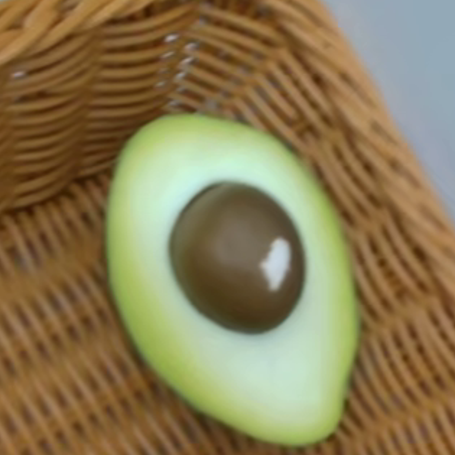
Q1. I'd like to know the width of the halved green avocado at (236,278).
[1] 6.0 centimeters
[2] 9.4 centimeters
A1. [1]

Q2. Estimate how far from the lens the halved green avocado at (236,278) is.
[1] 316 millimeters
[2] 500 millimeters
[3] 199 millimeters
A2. [3]

